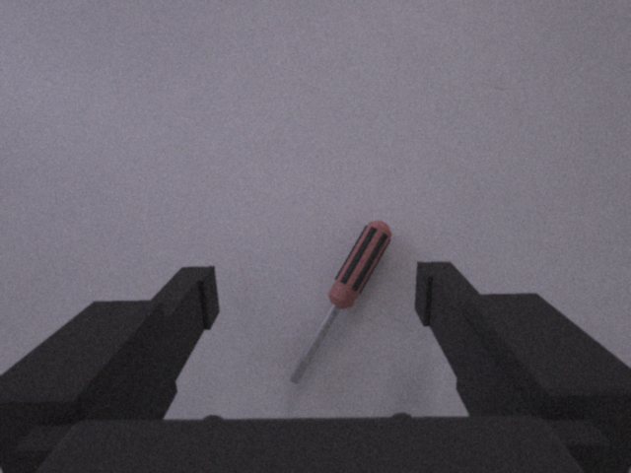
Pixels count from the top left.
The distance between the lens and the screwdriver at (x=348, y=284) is 16.6 cm.
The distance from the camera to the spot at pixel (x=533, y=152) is 18.0 cm.
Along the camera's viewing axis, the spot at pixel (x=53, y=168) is 21.1 cm out.
